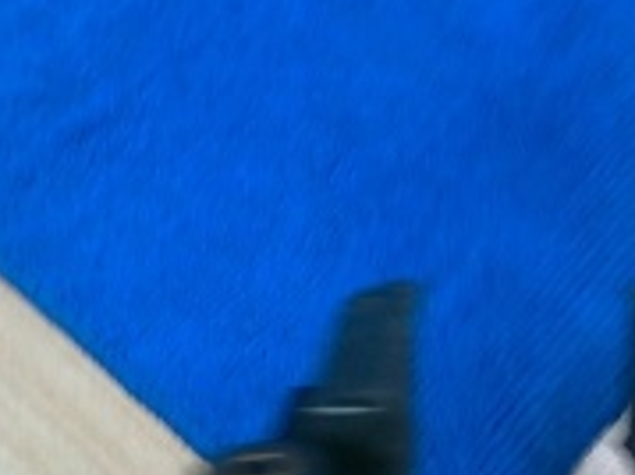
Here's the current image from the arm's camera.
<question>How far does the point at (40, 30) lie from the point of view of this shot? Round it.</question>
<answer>around 22 centimetres</answer>
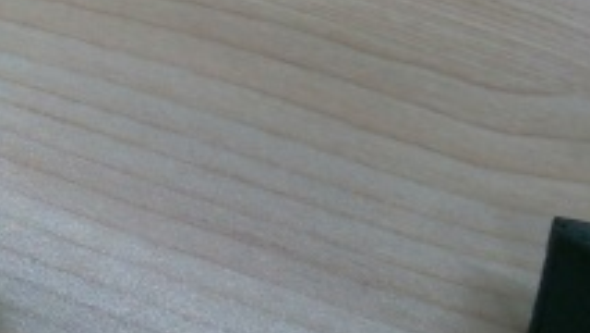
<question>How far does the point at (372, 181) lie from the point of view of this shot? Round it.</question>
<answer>around 12 centimetres</answer>
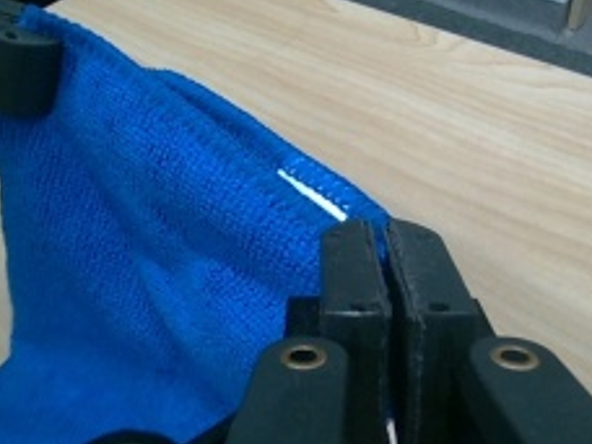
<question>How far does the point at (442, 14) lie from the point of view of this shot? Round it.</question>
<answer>around 149 centimetres</answer>
